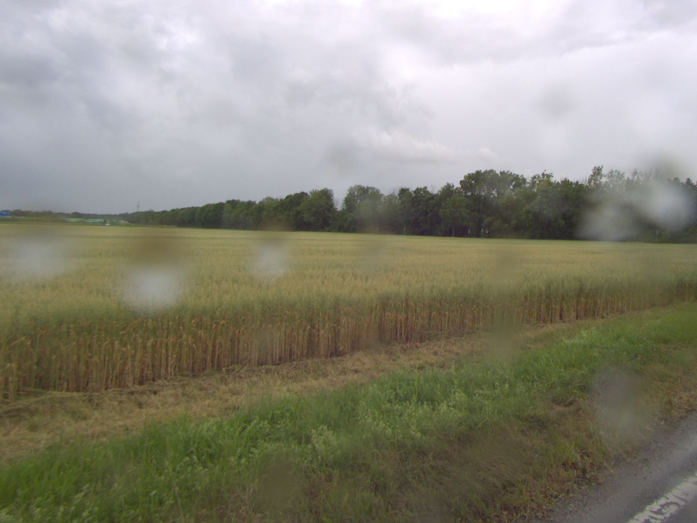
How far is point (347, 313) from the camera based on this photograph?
8204 mm

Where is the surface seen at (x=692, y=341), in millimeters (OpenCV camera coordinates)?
(5282, 1183, 7485)

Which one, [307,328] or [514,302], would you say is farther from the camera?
[514,302]

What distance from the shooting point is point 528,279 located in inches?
427

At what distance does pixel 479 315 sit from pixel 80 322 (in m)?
6.60

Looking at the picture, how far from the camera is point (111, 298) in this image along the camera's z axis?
7.19 m

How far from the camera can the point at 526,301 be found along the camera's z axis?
10.5m

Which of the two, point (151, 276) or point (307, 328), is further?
point (151, 276)

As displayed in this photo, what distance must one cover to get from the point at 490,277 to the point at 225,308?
21.2 feet

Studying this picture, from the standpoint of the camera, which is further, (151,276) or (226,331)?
(151,276)

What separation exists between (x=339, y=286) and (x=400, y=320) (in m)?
1.19

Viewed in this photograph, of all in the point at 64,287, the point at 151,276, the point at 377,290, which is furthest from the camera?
the point at 151,276

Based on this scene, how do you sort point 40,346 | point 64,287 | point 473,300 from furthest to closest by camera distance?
point 473,300 > point 64,287 > point 40,346

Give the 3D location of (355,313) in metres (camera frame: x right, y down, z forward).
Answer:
(0.13, 0.81, 8.39)

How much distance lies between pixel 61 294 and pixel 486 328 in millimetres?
6911

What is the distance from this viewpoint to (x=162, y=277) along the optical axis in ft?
31.1

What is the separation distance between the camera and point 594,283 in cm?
1166

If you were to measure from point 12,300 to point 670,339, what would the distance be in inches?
357

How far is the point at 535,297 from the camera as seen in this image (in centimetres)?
1054

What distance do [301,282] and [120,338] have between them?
324cm

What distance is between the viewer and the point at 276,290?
26.2 feet

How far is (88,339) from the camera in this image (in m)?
6.23

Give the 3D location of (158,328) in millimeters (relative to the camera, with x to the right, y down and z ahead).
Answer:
(-2357, 805, 6748)
